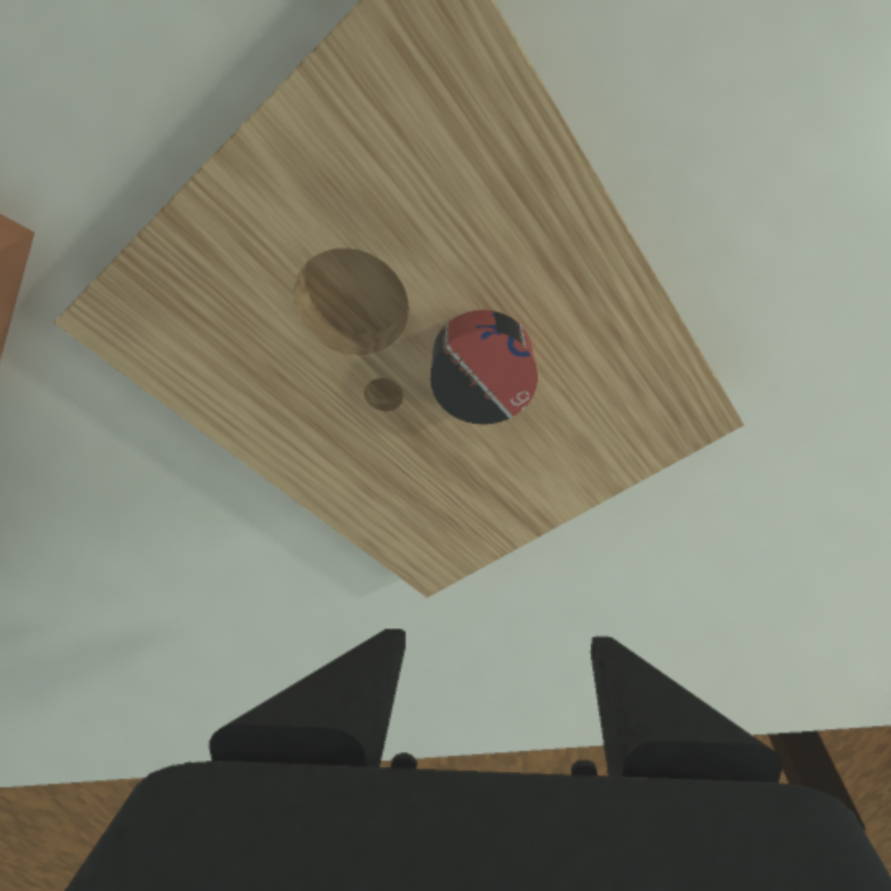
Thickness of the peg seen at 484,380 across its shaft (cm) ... 3.1
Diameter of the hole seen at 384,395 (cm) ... 1.3
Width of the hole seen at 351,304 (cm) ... 3.2
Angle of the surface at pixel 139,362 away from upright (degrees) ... 90
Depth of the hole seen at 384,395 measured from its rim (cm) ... 0.8
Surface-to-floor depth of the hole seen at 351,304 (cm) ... 1.6
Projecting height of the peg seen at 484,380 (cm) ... 1.4
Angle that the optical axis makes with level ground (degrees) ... 53
